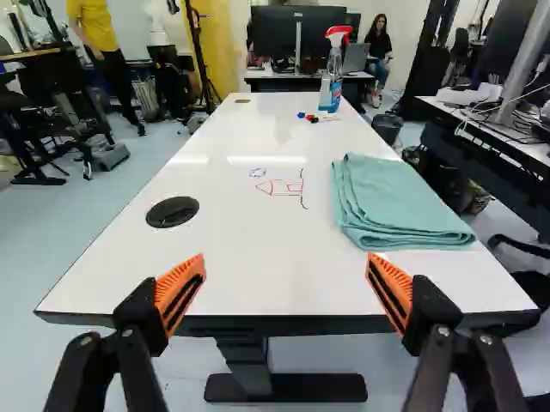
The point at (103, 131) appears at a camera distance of 75.8 inches.
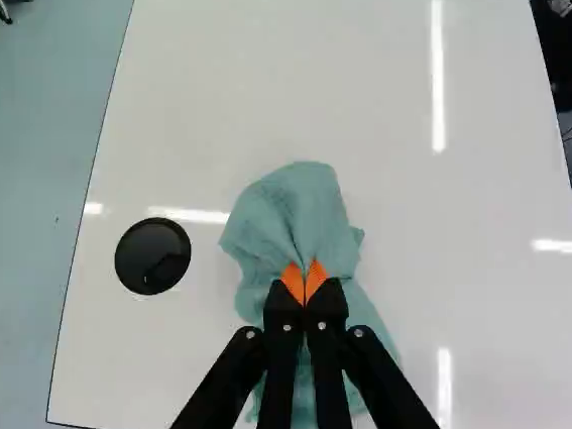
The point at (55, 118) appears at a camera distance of 49.5 inches.
